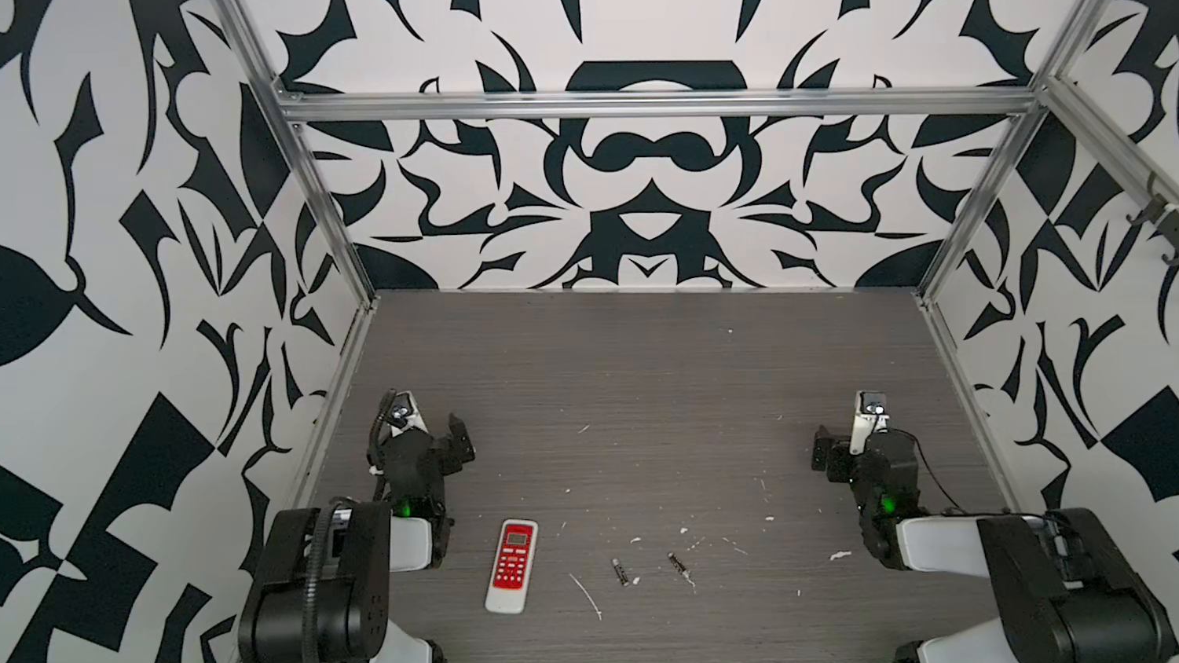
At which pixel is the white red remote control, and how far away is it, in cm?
(513, 560), 86.5 cm
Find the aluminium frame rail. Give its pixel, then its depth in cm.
(518, 99), 95.3 cm
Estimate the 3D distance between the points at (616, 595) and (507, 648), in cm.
16.3
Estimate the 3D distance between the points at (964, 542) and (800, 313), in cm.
70.4
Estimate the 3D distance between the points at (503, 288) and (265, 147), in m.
0.487
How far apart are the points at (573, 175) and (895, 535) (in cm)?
76.2
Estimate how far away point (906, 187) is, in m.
1.095
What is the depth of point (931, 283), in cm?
124.1
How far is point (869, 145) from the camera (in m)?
1.028
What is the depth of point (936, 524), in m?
0.630
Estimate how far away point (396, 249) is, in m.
1.181
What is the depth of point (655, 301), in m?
1.240
